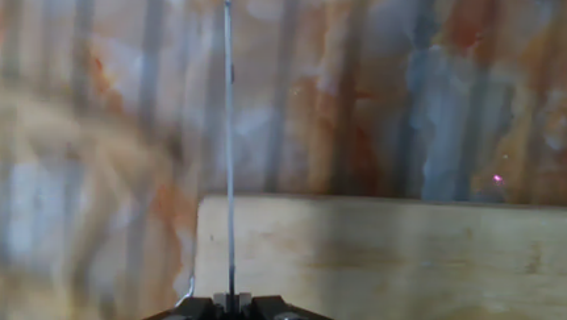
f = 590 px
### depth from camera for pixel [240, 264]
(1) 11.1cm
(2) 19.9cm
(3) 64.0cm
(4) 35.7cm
4

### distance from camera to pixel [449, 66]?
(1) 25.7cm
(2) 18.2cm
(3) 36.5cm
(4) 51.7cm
3

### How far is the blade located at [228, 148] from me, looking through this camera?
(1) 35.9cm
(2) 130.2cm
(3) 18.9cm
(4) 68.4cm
1

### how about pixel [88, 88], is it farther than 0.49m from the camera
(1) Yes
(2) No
2

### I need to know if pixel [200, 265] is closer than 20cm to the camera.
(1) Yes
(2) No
2

